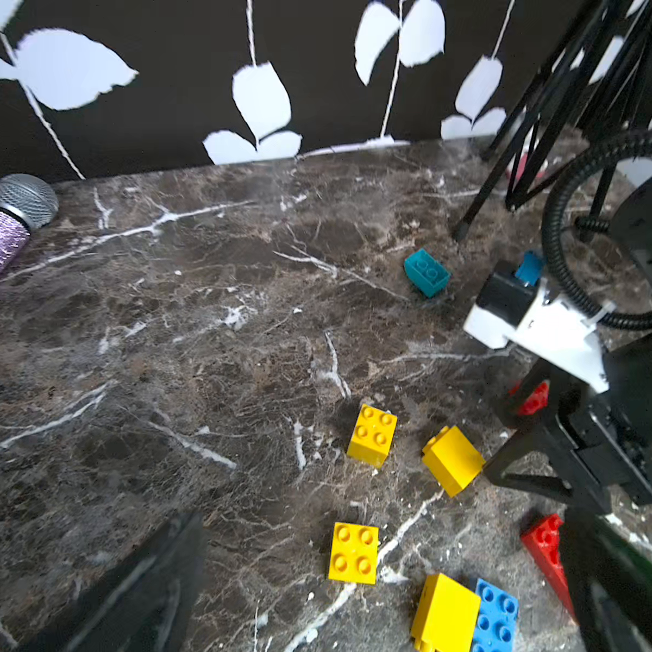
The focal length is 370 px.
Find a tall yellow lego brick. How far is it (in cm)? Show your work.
Pixel: (456, 463)
Endpoints: (434, 475), (470, 444)
Size in the image = √((470 − 434)² + (475 − 444)²) = 48 px
Real size ≈ 4.0 cm
Depth = focal length × real size ÷ size in the image = 370 × 4.0 ÷ 48 = 30.8 cm
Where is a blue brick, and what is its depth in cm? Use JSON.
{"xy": [499, 607], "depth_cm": 26.2}
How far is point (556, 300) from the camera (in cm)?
22.3
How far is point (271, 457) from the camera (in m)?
0.311
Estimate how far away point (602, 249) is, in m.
0.542
